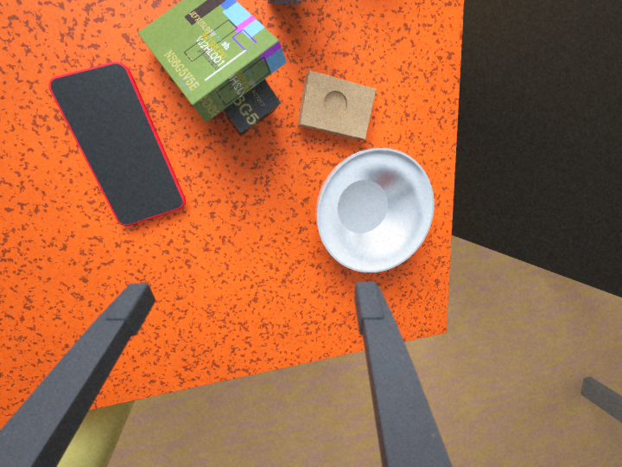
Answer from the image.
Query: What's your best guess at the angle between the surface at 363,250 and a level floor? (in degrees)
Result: 40°
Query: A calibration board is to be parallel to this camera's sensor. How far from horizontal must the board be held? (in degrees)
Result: 19°
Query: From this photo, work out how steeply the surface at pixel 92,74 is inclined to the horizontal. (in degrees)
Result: 0°
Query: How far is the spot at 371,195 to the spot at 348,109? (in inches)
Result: 4.1 inches
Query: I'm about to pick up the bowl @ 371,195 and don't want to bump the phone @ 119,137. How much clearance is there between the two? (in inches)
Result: 5.4 inches
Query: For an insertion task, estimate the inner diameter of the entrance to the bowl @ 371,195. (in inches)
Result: 5.2 inches
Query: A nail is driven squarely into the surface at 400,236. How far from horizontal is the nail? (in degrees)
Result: 43°
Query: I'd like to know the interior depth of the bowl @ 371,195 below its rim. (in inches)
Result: 1.6 inches
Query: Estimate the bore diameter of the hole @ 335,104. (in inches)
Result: 1.0 inches
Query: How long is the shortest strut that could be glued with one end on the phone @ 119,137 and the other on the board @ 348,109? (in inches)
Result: 5.4 inches
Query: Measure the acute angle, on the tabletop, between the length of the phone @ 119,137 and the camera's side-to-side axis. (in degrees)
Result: 73°
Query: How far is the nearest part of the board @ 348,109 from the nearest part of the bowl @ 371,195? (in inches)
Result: 0.6 inches
